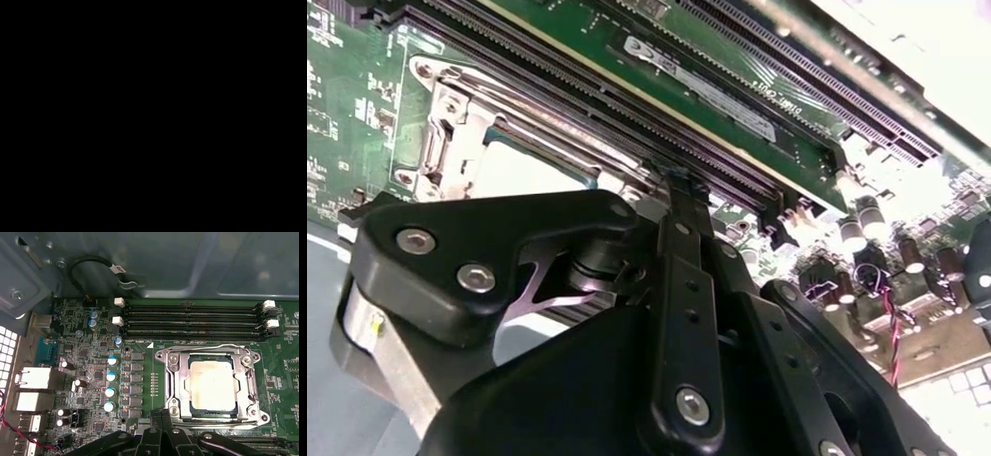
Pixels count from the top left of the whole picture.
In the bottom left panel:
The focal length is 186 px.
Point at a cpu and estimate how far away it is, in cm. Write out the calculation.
Pixel: (211, 385)
Opposite edges: (184, 385), (233, 385)
Apparent span = 233 - 184 = 49 px
Actual span ≈ 4.4 cm
Distance from the camera = focal length × actual span / apparent span = 186 × 4.4 / 49 = 16.7 cm
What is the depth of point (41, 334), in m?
0.18
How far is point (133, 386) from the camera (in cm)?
16.7
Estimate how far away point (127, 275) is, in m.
0.17
